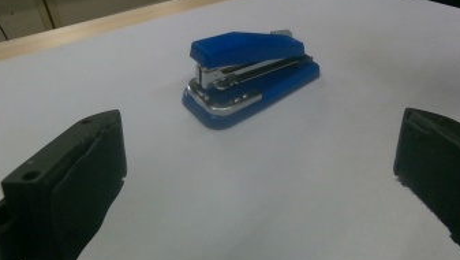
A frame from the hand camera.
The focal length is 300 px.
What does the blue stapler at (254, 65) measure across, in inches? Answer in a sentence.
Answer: The real width of the blue stapler at (254, 65) is roughly 2.7 in.
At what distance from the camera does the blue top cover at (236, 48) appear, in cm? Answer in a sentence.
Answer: The range from the camera to the blue top cover at (236, 48) is 22.5 cm.
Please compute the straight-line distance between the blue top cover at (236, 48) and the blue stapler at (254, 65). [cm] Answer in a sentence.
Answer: The actual distance between the blue top cover at (236, 48) and the blue stapler at (254, 65) is close to 3.2 cm.
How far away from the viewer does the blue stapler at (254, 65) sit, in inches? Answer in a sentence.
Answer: The camera is separated from the blue stapler at (254, 65) by 9.9 in.
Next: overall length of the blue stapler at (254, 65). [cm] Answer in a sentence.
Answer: The physical length of the blue stapler at (254, 65) comes to roughly 11.2 cm.
